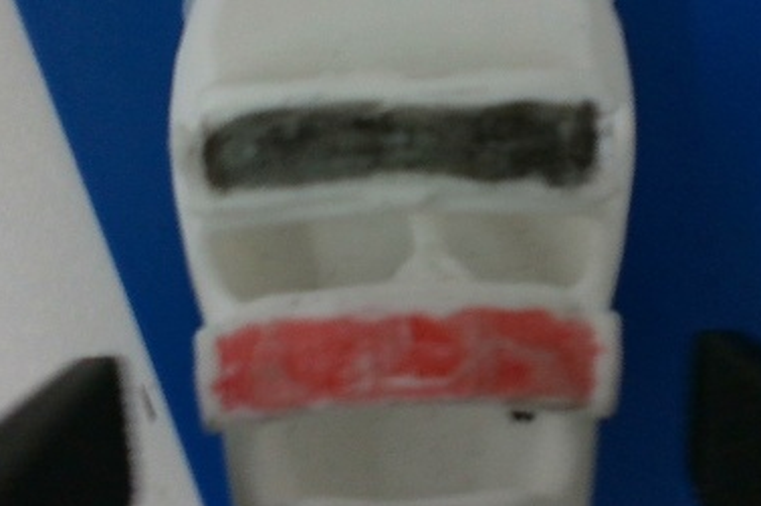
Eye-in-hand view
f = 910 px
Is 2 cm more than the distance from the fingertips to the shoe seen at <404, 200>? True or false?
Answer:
false
